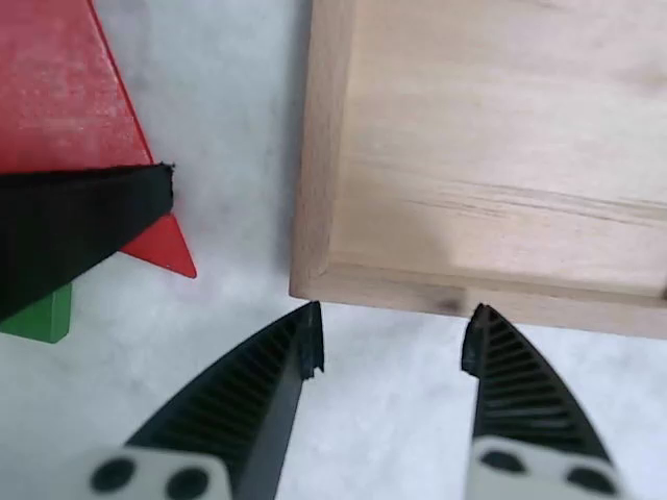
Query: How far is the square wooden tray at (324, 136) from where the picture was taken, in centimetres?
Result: 12.1 centimetres
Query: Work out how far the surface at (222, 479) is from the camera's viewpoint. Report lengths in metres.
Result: 0.071 metres
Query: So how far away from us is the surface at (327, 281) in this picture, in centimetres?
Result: 13.3 centimetres
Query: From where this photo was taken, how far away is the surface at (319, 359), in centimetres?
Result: 12.3 centimetres
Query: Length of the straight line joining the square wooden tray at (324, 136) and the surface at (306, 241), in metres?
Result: 0.029 metres
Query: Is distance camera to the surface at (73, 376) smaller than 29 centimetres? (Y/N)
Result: Y
